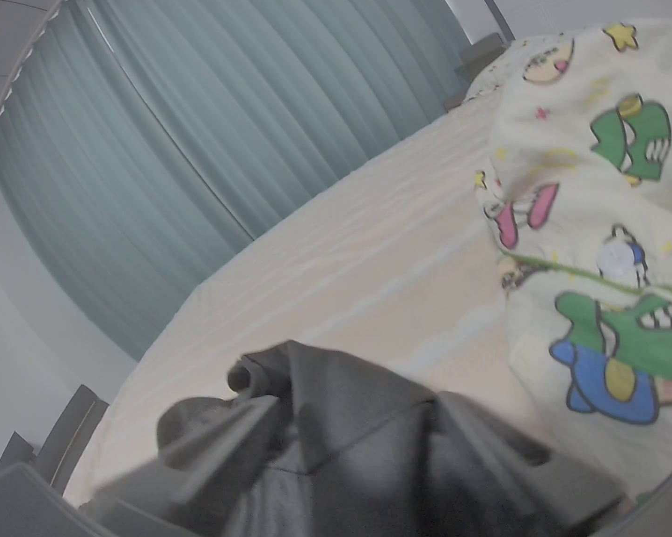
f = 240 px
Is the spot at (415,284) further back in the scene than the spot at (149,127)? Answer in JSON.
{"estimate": false}
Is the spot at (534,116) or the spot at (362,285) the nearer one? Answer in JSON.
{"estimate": "spot at (534,116)"}
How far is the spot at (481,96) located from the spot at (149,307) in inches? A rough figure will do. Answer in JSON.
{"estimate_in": 91}
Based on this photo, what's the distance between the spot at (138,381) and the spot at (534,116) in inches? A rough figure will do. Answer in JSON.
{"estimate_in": 32}
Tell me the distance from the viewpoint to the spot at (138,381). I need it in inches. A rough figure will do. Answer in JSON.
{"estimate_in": 19}
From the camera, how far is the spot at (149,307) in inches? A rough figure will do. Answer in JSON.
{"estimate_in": 60}
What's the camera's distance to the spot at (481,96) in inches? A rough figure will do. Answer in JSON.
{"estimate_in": 28}
